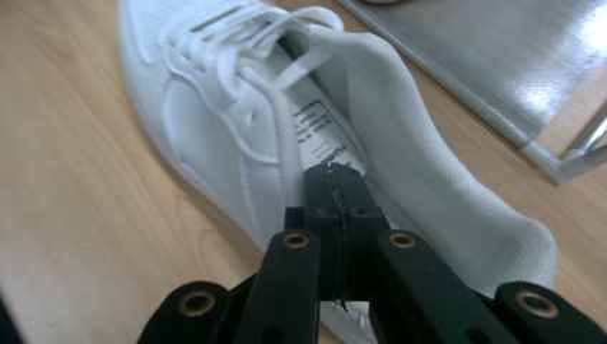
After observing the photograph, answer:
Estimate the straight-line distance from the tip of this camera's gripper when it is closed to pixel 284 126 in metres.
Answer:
0.034

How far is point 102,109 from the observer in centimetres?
21.3

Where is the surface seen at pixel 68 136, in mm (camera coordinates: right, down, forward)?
(-155, -23, 203)

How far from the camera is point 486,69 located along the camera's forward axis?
0.817ft

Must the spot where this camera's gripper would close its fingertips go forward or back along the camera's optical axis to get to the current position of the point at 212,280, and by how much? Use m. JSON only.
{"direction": "forward", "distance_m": 0.062}

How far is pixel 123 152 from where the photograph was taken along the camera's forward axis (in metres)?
0.202

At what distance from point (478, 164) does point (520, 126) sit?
1.75 inches

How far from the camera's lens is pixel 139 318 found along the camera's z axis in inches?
6.48

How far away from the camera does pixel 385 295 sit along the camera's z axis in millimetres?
68

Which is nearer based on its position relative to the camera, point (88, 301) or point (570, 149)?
point (88, 301)

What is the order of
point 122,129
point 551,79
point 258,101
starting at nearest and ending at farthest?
point 258,101, point 122,129, point 551,79

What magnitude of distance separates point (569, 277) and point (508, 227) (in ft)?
0.472

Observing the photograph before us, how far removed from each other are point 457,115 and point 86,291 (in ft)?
0.867

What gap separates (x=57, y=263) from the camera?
17.3 centimetres

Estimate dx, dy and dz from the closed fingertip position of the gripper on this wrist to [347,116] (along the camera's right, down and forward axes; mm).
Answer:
(15, -35, 52)

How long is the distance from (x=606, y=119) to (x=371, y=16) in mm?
196

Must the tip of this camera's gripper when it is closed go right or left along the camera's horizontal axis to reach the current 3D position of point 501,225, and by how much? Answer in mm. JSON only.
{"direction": "right", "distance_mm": 54}

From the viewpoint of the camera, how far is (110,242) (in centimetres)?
17.9

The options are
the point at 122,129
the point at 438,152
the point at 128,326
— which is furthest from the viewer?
the point at 122,129

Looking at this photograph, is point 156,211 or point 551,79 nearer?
point 156,211

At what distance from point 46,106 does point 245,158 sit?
171 mm

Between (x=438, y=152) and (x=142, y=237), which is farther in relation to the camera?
(x=142, y=237)

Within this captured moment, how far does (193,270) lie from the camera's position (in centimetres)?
17.6

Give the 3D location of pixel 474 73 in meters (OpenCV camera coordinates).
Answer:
(0.137, -0.078, 0.246)

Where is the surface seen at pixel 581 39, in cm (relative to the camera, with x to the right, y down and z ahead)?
(24.3, -11.5, 26.9)

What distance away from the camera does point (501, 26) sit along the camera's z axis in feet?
0.884

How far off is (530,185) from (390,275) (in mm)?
204
